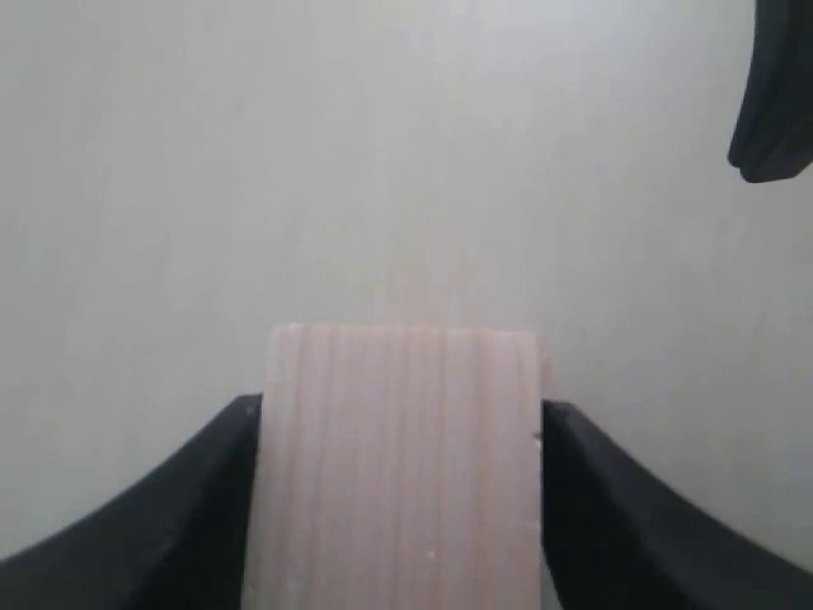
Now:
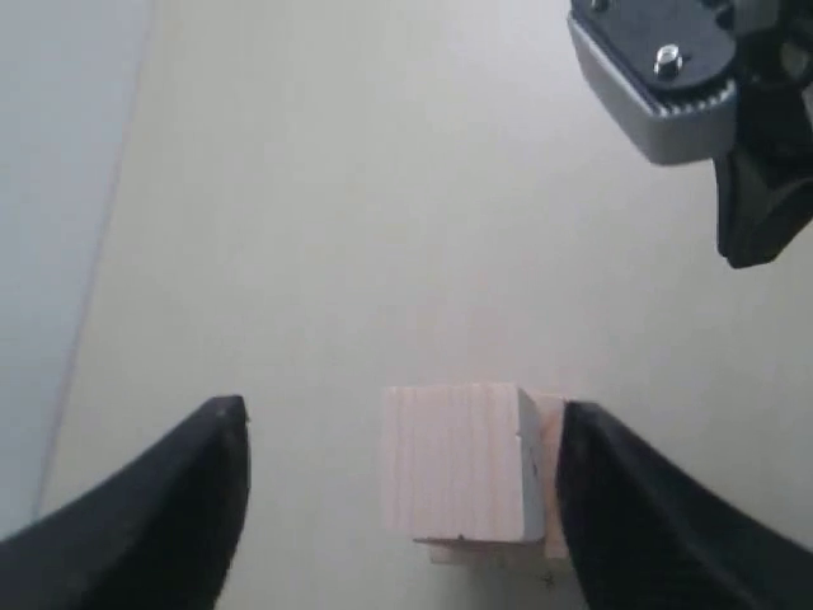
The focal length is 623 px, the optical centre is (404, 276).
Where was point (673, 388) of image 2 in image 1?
[639, 337]
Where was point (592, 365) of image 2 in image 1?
[543, 308]
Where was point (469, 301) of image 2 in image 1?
[393, 224]
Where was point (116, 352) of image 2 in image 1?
out of view
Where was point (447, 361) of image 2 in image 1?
[363, 299]
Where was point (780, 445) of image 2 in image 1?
[760, 407]
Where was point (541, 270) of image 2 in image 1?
[485, 188]
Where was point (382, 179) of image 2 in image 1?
[285, 62]
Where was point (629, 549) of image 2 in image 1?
on the gripper
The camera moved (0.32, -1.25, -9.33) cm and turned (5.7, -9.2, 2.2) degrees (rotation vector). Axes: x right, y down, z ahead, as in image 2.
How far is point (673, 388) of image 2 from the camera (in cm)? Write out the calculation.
Match in image 1: (639, 337)
Lens distortion: small
Without the rotation = (639, 337) rotated by (-5.7, 9.2, -2.2) degrees = (770, 396)
Shift in x = 770 - 673 = 97 px
Pixels from centre = 770 - 404 = 366 px
Depth = (focal length · move right - pixels from centre · move ahead) / shift = (623 · 0.32 - 366 · (-9.33)) / 97 = (199.36 - (-3414.78)) / 97 = 3614.14 / 97 = 37.3 cm
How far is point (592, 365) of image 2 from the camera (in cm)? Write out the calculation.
Match in image 1: (543, 308)
Lens distortion: small
Without the rotation = (543, 308) rotated by (-5.7, 9.2, -2.2) degrees = (657, 366)
Shift in x = 657 - 592 = 65 px
Pixels from centre = 657 - 404 = 253 px
Depth = (focal length · move right - pixels from centre · move ahead) / shift = (623 · 0.32 - 253 · (-9.33)) / 65 = (199.36 - (-2360.49)) / 65 = 2559.85 / 65 = 39.4 cm
